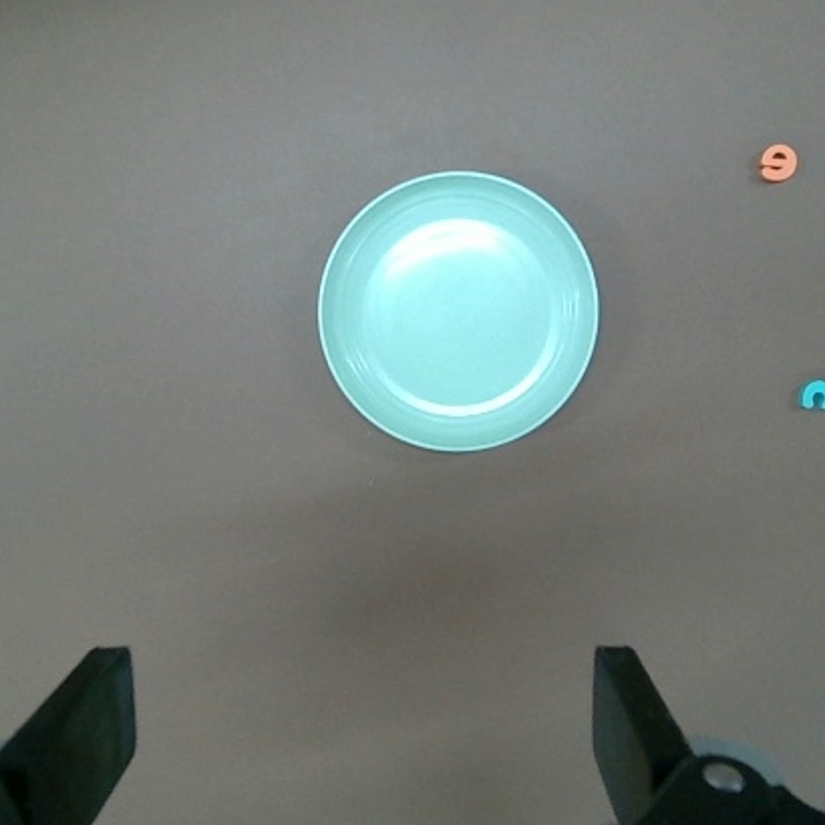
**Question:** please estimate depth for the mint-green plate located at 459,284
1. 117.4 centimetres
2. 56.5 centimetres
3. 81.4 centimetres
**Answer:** 2. 56.5 centimetres

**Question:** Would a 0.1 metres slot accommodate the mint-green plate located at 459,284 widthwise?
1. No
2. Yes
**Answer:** 1. No

